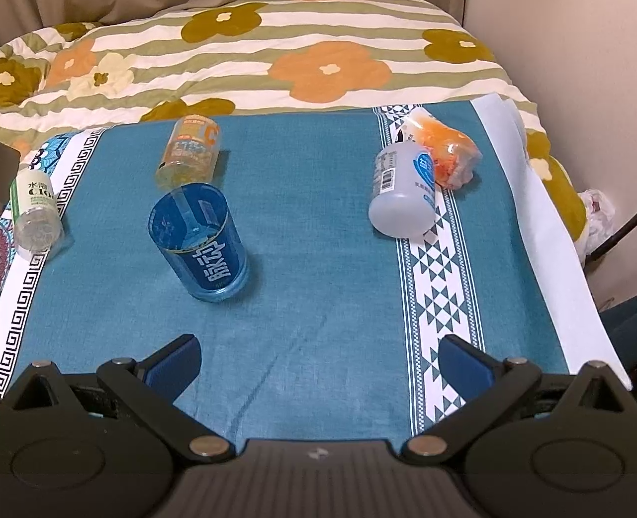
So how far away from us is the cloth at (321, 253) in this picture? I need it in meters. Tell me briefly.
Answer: 0.343 m, roughly.
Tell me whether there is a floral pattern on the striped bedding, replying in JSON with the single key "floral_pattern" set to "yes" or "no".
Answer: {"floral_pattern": "yes"}
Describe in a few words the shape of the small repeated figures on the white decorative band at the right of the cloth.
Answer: Small triangles
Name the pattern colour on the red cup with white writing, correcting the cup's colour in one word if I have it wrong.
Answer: Blue
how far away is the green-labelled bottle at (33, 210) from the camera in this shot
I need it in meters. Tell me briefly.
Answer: 0.310 m from the camera.
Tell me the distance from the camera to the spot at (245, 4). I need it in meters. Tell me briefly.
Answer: 0.999 m, roughly.
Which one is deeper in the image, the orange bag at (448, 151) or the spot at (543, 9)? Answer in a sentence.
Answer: It's the spot at (543, 9).
